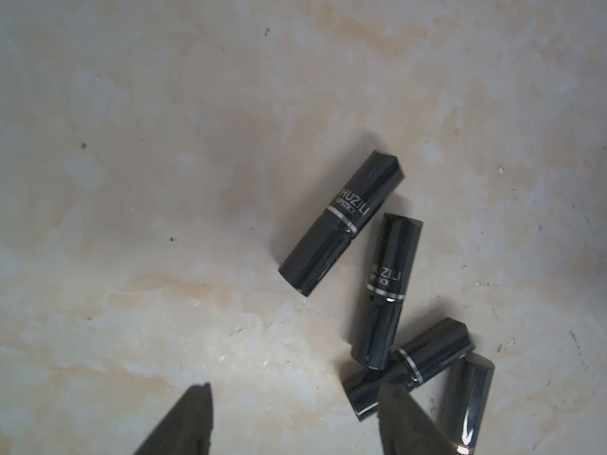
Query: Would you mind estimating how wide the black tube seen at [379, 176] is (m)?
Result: Roughly 0.018m.
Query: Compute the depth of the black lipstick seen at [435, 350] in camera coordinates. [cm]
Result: 16.3cm from the camera.
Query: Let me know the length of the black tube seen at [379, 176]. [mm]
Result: Estimated 75mm.
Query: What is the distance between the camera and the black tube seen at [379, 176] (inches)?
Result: It's 5.6in away.
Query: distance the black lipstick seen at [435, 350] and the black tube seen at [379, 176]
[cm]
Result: They're about 9.5cm apart.
